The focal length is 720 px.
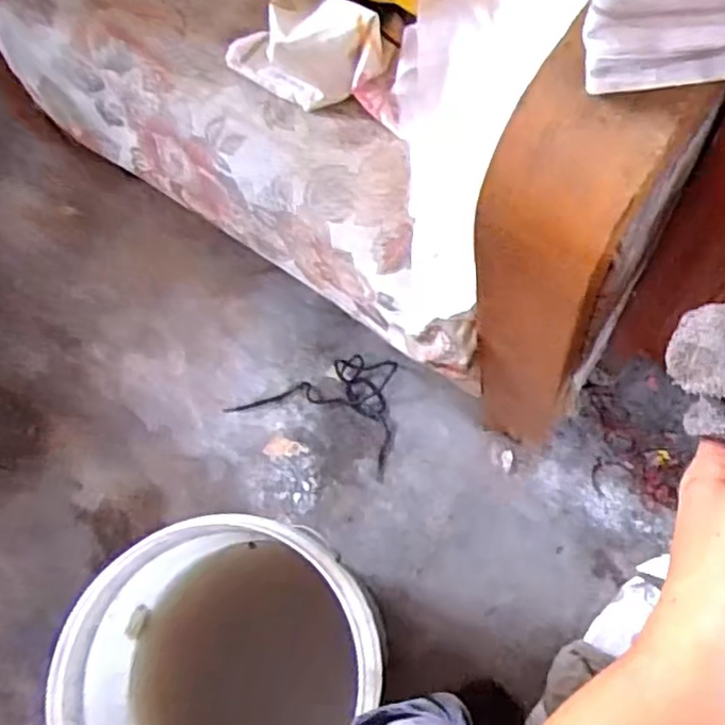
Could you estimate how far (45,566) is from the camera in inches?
35.25

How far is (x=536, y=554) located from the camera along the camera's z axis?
31.73 inches

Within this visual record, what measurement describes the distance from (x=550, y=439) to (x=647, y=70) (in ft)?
1.877

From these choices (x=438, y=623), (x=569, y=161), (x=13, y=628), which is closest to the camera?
(x=569, y=161)

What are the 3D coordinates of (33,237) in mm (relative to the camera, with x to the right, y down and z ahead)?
(-419, -161, 993)

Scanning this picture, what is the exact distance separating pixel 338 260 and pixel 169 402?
35.3 centimetres

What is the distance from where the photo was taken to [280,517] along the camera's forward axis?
0.856 m

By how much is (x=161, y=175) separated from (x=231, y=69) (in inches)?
5.86

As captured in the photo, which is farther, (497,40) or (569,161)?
(497,40)

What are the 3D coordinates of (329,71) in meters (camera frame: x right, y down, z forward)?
(-0.025, -0.244, 0.612)

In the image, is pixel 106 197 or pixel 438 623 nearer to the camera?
pixel 438 623

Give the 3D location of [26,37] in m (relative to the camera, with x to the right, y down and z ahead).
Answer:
(-0.307, -0.301, 0.713)

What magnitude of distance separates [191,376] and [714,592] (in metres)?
0.759

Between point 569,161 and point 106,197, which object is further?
point 106,197

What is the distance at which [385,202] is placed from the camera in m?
0.604

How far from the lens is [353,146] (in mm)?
625

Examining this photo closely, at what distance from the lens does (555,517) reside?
810 millimetres

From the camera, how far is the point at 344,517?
84.0 centimetres

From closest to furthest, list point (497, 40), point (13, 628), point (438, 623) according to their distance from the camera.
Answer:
point (497, 40) < point (438, 623) < point (13, 628)

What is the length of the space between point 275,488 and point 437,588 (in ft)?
0.740

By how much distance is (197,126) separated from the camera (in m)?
0.668

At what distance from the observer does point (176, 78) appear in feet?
2.219

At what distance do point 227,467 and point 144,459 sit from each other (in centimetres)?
9.8
